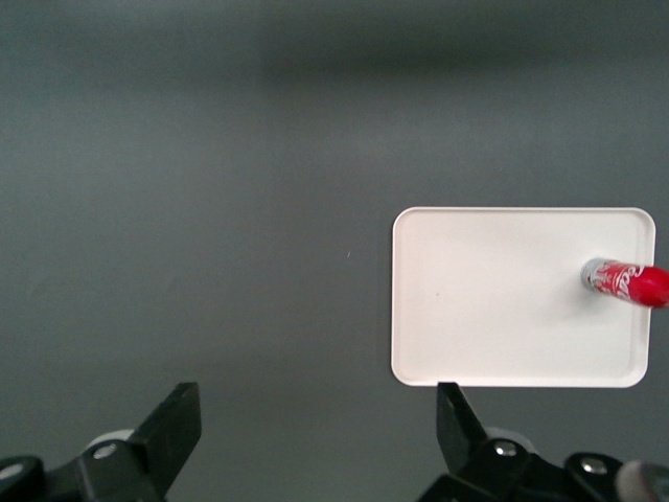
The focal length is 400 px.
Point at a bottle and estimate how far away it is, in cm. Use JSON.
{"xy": [642, 284], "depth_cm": 46.8}
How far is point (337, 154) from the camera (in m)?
0.597
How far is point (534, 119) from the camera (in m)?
0.585
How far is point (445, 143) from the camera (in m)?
0.591
